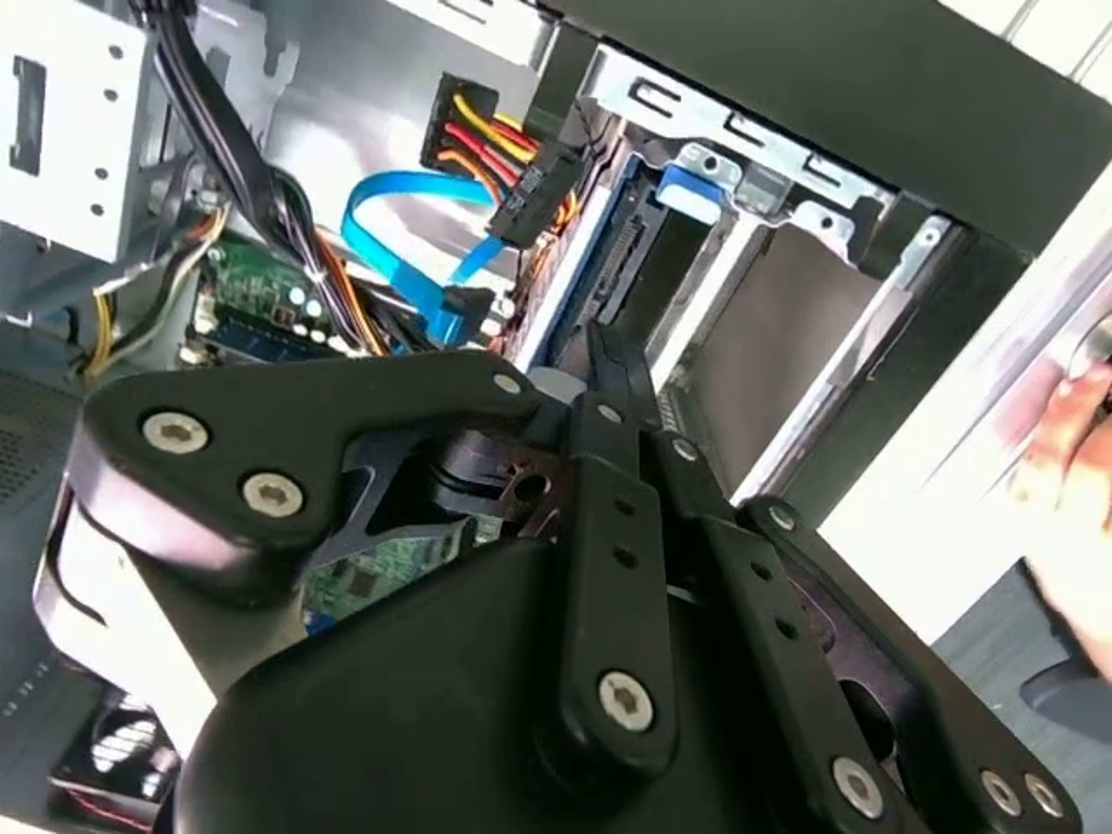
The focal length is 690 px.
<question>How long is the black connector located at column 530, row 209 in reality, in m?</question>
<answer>Around 0.024 meters.</answer>
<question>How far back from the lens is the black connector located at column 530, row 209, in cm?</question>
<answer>Around 14.9 centimeters.</answer>
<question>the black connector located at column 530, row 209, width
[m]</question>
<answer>Around 0.011 meters.</answer>
